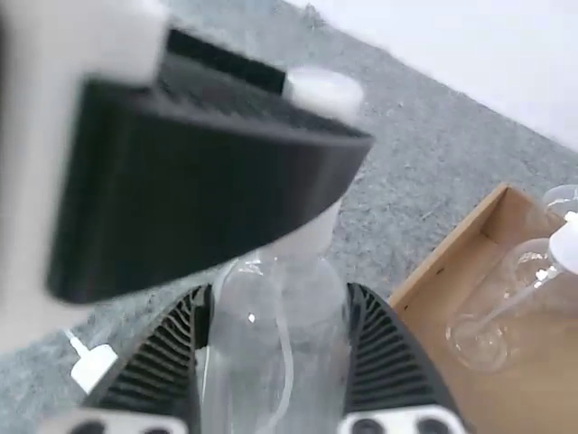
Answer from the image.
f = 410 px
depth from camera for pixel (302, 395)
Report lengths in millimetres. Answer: I'd say 127 millimetres.
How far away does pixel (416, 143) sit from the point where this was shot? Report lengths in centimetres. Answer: That's 39.0 centimetres.
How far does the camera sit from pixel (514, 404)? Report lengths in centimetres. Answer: Around 24.7 centimetres.
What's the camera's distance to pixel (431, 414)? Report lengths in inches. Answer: Looks like 3.1 inches.
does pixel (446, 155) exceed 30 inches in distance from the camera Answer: no
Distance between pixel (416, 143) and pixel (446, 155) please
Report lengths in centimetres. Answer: About 3.0 centimetres.
